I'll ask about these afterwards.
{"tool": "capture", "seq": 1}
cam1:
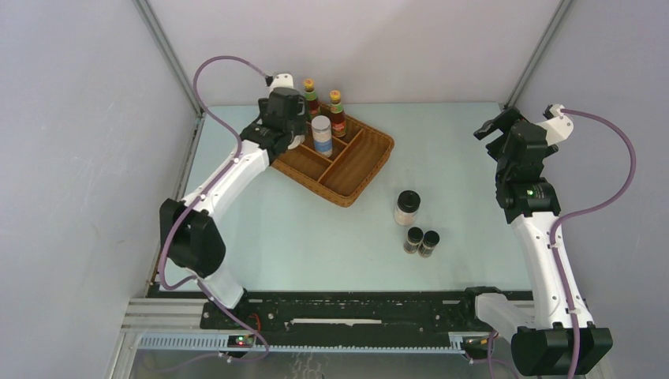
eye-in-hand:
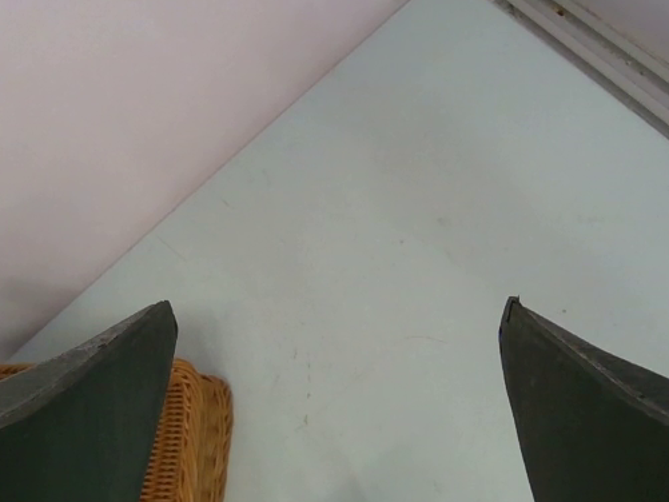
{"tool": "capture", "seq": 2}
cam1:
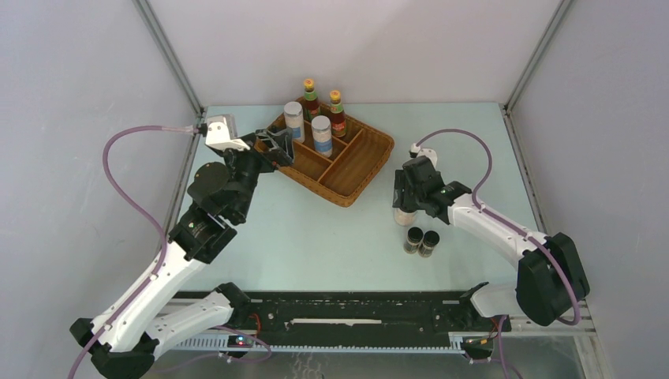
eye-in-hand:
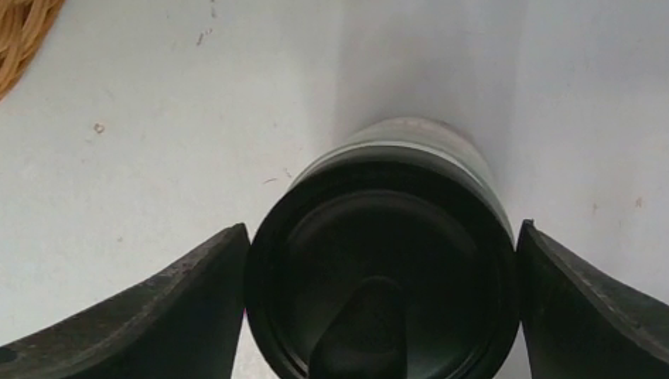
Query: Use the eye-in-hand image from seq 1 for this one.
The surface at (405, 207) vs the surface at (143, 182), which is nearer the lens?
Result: surface at (405, 207)
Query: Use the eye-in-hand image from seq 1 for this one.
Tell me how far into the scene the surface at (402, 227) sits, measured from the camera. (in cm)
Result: 51.9
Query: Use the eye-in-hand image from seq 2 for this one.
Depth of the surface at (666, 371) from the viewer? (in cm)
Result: 6.9
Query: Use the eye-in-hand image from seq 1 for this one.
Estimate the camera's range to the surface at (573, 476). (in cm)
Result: 10.4
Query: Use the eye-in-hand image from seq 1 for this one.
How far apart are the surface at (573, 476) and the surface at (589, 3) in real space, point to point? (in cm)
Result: 55.4
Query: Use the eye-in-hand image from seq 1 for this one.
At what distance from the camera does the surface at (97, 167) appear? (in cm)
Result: 59.8
